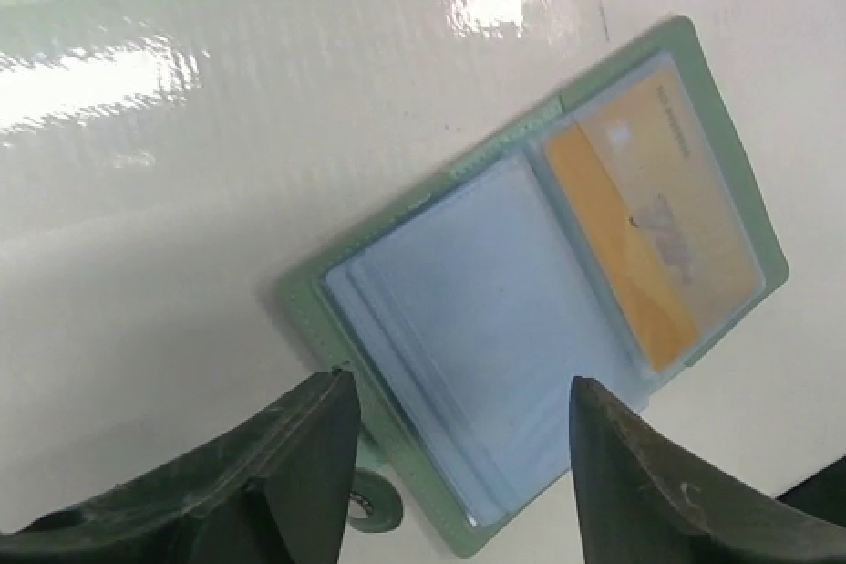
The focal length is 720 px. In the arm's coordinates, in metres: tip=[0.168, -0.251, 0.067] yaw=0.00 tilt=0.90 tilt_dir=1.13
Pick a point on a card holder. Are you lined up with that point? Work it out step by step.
Card holder: pixel (597, 243)
Spot straight below the gripper: (377, 347)
Gap right in the picture ≈ 0.071 m
Gap up in the picture ≈ 0.028 m
Picture right, in the arm's axes = (cos(yaw), sin(yaw)) = (cos(0.00), sin(0.00)) = (1.000, 0.000)
Picture up, in the arm's axes = (-sin(yaw), cos(yaw)) = (0.000, 1.000)
Move = gap right * picture right + gap up * picture up = 0.071 * (1.000, 0.000) + 0.028 * (0.000, 1.000) = (0.071, 0.028) m
Goal = tip + move = (0.168, -0.251) + (0.071, 0.028) = (0.239, -0.223) m
Length of the move = sqrt(0.071^2 + 0.028^2) = 0.076 m
Lined up (within 0.02 m)? 0.076 >= 0.02, so no
